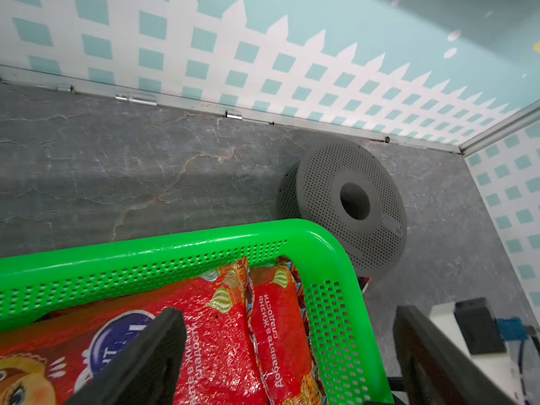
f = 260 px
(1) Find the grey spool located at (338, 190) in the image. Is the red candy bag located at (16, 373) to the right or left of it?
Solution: left
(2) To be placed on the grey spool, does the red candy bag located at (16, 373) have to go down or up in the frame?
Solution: up
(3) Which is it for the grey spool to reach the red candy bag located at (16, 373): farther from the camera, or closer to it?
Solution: closer
